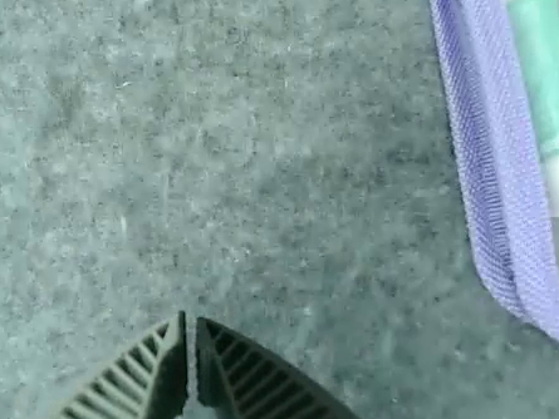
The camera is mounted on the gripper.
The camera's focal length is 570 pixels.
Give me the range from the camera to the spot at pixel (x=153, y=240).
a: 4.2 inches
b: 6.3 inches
b
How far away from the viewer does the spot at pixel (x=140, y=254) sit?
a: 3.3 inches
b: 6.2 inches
b
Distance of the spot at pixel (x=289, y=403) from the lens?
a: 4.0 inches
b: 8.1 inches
a
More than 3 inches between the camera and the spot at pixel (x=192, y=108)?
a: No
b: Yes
b
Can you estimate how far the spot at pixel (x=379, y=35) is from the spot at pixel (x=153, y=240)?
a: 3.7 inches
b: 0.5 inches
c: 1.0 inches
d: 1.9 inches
a
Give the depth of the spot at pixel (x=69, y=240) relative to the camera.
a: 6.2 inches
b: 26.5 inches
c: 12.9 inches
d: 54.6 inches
a
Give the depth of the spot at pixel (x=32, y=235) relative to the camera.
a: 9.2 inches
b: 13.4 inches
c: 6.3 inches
c
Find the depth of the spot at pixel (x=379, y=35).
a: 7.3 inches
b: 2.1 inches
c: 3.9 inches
a
